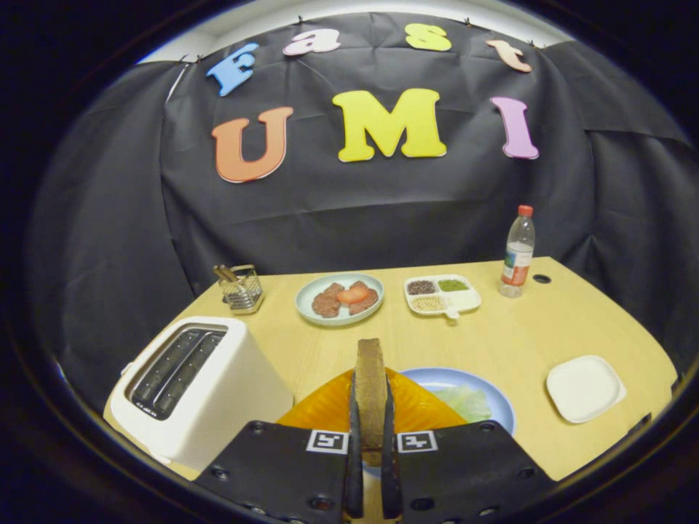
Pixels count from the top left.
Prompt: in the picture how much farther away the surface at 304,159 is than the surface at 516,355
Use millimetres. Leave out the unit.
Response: 404

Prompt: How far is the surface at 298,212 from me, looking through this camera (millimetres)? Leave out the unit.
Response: 748

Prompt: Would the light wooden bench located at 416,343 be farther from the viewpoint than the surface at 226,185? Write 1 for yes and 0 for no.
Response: 0

